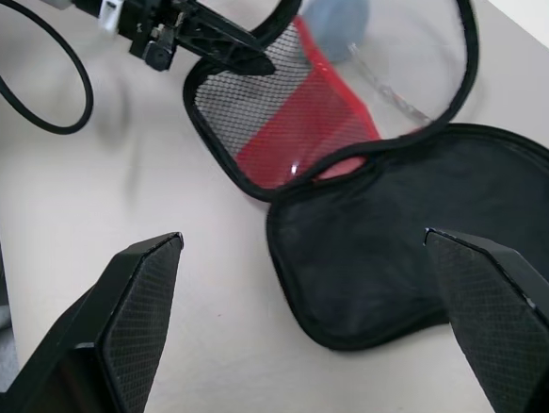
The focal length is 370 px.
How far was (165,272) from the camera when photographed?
0.296 feet

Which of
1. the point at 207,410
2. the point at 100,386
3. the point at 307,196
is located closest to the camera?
the point at 100,386

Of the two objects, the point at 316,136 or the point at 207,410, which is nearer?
the point at 207,410

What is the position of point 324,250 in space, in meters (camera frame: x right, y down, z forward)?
(0.033, 0.030, 0.251)

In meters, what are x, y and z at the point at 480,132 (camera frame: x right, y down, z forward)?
(0.176, -0.063, 0.321)

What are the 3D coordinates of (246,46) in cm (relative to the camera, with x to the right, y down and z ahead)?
(-1.9, -10.5, 24.5)

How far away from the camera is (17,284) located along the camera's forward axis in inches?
8.66

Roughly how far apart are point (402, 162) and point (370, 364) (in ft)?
0.502

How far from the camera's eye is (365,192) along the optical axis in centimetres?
27.6

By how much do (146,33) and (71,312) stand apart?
0.677 ft

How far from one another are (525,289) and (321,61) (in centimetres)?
28.6

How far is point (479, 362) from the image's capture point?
81 mm

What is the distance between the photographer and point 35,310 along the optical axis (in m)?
0.214

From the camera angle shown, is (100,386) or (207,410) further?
(207,410)

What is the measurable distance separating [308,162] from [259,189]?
4.4 cm

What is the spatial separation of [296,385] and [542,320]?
172mm

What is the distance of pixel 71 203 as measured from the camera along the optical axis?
24.9 cm

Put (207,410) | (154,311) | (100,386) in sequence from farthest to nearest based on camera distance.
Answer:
(207,410), (154,311), (100,386)

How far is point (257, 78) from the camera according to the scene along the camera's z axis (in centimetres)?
29.8

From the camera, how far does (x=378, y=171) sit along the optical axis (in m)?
0.285

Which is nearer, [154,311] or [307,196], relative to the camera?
[154,311]

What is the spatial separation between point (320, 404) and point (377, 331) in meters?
0.056

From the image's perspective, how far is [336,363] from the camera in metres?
0.219
